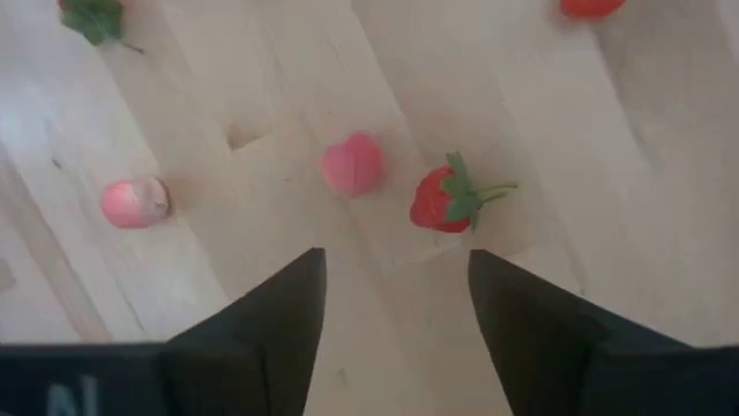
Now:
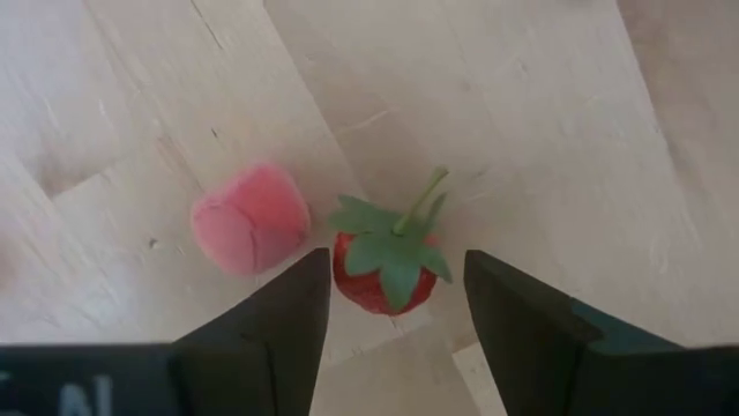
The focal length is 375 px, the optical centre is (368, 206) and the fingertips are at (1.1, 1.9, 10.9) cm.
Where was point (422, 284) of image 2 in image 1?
[461, 223]
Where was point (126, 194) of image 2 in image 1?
[276, 149]
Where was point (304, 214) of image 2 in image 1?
[384, 161]
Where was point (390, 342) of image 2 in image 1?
[432, 257]
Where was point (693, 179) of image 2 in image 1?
[653, 155]
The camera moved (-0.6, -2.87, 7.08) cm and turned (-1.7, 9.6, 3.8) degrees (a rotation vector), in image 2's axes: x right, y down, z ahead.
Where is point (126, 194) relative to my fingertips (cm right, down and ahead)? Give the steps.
In image 1: (276, 149)
Lens distortion: small
Corrected for the turn = (276, 149) rotated by (1.7, -9.6, -3.8) degrees = (201, 143)
Disparity in x = 201 - 126 = 75 px
Pixels from centre = 201 - 368 = -167 px
Depth = (focal length * move right - pixels from centre * move ahead) / disparity = (375 * (-0.6) - (-167) * 7.08) / 75 = (-225 - (-1182.36)) / 75 = 957.36 / 75 = 12.8 cm
Right of the camera = (x - centre x) * depth / focal length = (126 - 368) * 12.8 / 375 = -8.3 cm
Down from the camera = (y - centre y) * depth / focal length = (194 - 206) * 12.8 / 375 = -0.4 cm
From the fingertips = (right, down, depth) - fingertips = (-8.3, -0.4, 12.8) - (1.1, 1.9, 10.9) = (-9.4, -2.3, 1.9) cm
Between the fingers? no
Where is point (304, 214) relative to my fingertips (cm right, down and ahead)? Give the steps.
In image 1: (384, 161)
Lens distortion: small
Corrected for the turn = (384, 161) rotated by (1.7, -9.6, -3.8) degrees = (317, 150)
Disparity in y = 150 - 214 = -64 px
Pixels from centre = 150 - 206 = -56 px
Depth = (focal length * move down - pixels from centre * move ahead) / disparity = (375 * (-2.87) - (-56) * 7.08) / (-64) = (-1076.25 - (-396.48)) / (-64) = -679.77 / (-64) = 10.6 cm
Right of the camera = (x - centre x) * depth / focal length = (304 - 368) * 10.6 / 375 = -1.8 cm
Down from the camera = (y - centre y) * depth / focal length = (214 - 206) * 10.6 / 375 = 0.2 cm
From the fingertips = (right, down, depth) - fingertips = (-1.8, 0.2, 10.6) - (1.1, 1.9, 10.9) = (-2.9, -1.7, -0.3) cm
Between the fingers? maybe
